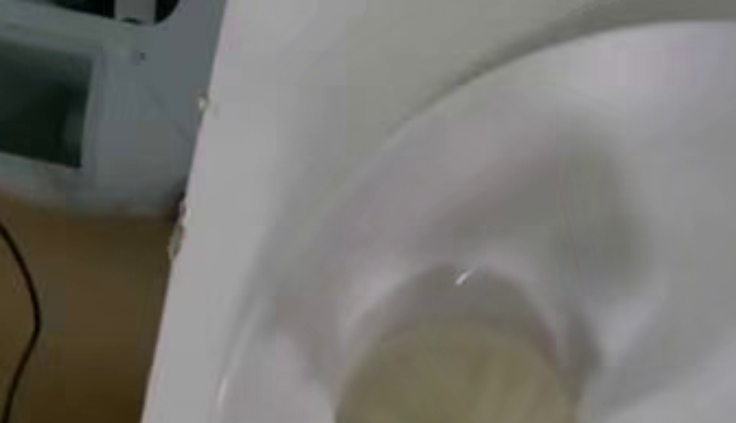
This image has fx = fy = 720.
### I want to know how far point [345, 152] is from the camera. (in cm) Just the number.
25.8

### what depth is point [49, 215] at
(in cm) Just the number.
103.9

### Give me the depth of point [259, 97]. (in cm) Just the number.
26.4

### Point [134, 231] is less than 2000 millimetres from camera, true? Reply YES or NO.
YES

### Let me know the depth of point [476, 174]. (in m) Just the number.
0.230

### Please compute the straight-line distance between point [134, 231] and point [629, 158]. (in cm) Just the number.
89.2

